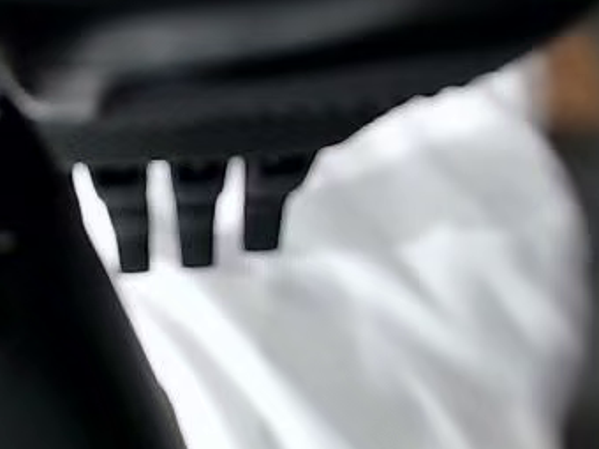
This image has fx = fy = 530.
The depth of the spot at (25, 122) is 7 cm.
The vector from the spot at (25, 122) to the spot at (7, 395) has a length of 4 cm.
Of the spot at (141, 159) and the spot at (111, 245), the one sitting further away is the spot at (111, 245).
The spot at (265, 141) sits 8 cm from the camera.
